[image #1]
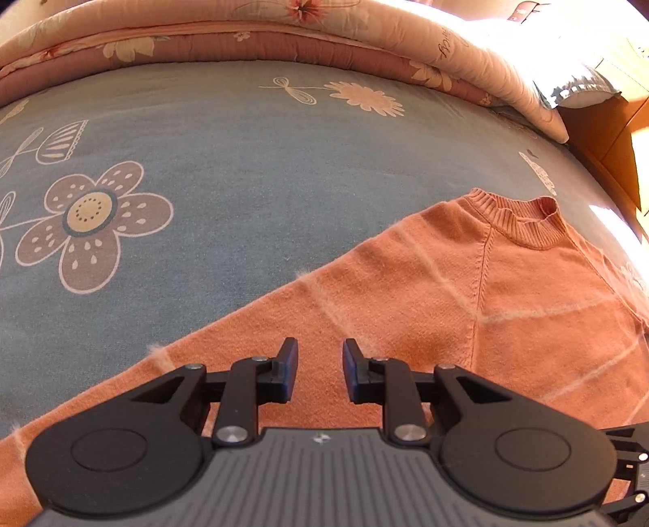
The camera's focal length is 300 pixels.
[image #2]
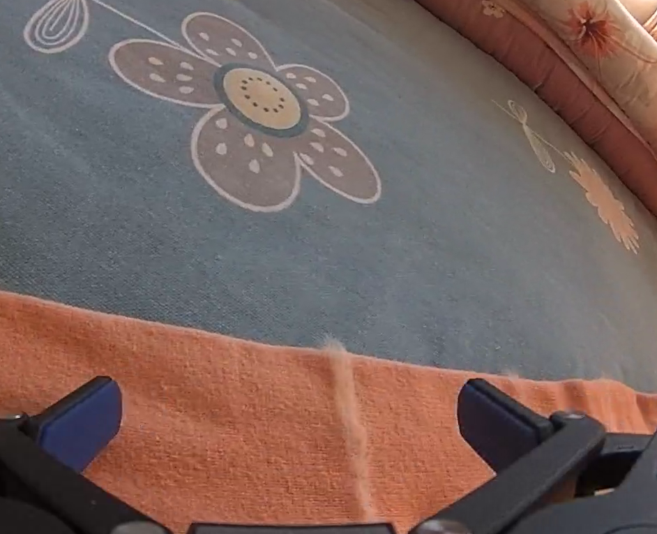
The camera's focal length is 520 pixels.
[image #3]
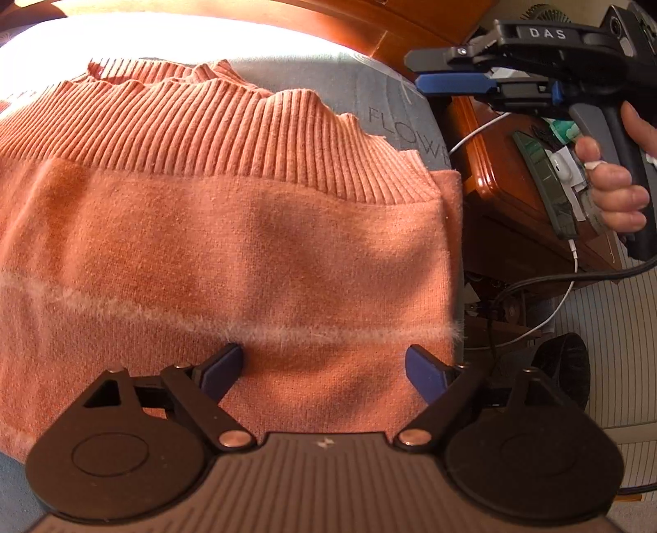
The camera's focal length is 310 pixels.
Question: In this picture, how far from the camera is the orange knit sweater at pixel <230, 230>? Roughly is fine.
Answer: 154mm from the camera.

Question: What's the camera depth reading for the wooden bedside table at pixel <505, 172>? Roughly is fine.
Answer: Somewhere near 289mm.

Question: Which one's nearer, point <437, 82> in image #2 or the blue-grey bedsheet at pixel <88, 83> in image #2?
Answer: Going with the blue-grey bedsheet at pixel <88, 83> in image #2.

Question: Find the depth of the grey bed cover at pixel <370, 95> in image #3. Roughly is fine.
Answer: The depth is 278mm.

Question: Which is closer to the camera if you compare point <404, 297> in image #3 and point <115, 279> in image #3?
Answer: Going with point <115, 279> in image #3.

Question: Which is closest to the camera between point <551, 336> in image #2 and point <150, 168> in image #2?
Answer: Point <150, 168> in image #2 sits closer.

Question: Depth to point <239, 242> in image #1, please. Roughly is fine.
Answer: Somewhere near 237mm.

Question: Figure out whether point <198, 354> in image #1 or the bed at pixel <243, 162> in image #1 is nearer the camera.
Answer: Point <198, 354> in image #1 is closer.

